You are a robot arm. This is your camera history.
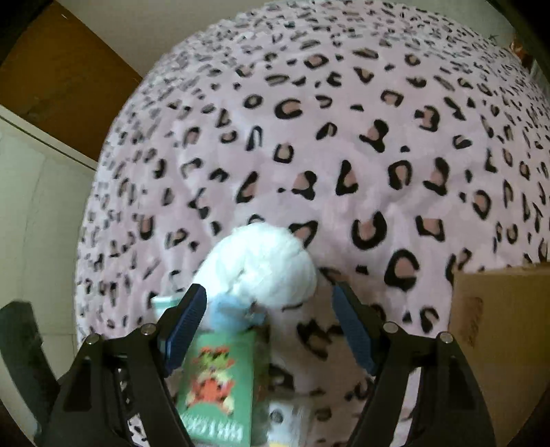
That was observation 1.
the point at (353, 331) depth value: 82 mm.
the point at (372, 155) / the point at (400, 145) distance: 37 mm.
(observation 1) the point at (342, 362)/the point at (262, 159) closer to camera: The point at (342, 362).
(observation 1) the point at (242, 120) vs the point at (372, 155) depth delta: 63 mm.
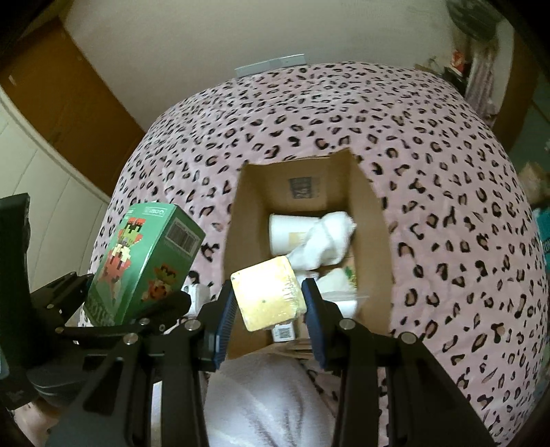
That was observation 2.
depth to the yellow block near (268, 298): 102 mm.
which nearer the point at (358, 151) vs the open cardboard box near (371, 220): The open cardboard box near (371, 220).
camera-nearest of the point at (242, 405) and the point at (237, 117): The point at (242, 405).
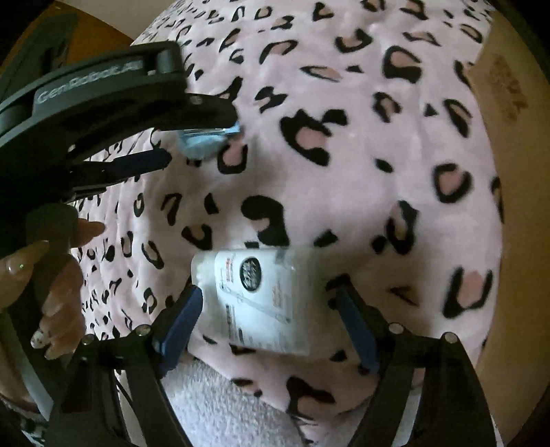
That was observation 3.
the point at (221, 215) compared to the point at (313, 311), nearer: The point at (313, 311).
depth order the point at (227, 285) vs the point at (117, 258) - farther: The point at (117, 258).
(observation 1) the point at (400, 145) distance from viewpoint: 180 mm.
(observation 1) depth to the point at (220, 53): 338 mm.
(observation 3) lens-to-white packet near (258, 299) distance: 112 mm.
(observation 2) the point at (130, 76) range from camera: 1173 mm.
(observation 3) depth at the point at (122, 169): 135 mm.
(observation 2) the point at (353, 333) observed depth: 67 mm.
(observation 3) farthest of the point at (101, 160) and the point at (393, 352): The point at (101, 160).
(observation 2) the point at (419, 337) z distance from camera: 251 mm.
